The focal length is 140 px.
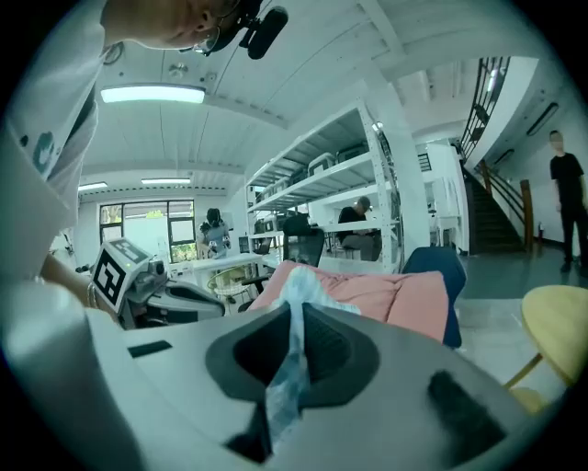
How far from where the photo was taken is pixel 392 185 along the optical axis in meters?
1.066

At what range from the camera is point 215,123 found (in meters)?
1.724

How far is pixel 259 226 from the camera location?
2102mm

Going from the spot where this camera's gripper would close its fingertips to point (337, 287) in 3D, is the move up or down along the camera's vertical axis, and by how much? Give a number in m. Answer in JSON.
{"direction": "down", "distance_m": 0.129}

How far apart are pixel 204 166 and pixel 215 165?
0.284 meters

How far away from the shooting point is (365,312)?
0.352 m

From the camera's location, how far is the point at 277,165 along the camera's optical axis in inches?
63.55

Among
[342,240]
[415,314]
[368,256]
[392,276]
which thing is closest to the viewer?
[415,314]

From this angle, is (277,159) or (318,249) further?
(277,159)

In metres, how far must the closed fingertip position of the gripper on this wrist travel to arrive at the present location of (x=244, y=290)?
1.514

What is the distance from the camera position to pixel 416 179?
2.872 ft

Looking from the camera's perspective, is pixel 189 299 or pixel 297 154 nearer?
pixel 189 299

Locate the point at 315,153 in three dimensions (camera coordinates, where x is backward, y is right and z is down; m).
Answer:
(-1.429, 0.211, -0.929)

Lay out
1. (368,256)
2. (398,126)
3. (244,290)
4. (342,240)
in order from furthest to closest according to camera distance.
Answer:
(342,240) → (368,256) → (244,290) → (398,126)

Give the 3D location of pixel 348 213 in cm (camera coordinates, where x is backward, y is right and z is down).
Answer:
(-196.4, 76.6, -31.3)

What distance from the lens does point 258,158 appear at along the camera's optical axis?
2.865 metres

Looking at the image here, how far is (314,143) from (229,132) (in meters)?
1.869

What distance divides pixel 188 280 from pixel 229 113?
4.059 meters

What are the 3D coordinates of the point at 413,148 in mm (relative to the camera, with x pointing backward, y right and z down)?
(-839, 983, -727)

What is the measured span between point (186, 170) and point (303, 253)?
3.458 meters

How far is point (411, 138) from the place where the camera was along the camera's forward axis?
0.833m

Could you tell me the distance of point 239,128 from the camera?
6.509 ft

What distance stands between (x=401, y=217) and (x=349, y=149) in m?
0.730

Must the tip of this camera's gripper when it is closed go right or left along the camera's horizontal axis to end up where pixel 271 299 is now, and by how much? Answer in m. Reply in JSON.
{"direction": "left", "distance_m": 0.100}

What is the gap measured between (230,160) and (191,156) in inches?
36.14

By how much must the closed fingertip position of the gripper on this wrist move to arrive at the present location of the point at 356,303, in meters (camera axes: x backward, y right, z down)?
(-0.272, 0.187, 0.155)

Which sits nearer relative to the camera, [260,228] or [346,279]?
[346,279]
